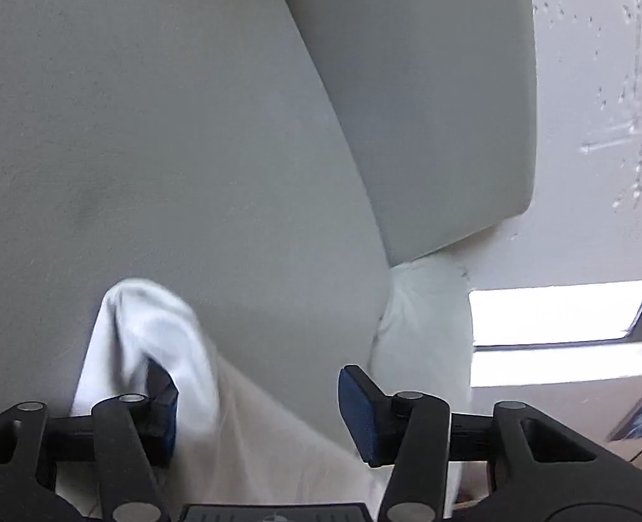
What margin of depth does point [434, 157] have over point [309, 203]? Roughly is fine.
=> Approximately 0.16 m
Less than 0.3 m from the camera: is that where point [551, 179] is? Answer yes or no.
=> No
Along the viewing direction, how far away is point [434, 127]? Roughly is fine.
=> Approximately 0.47 m
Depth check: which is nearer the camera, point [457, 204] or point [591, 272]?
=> Point [457, 204]
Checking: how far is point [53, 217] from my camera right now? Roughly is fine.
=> Approximately 0.12 m
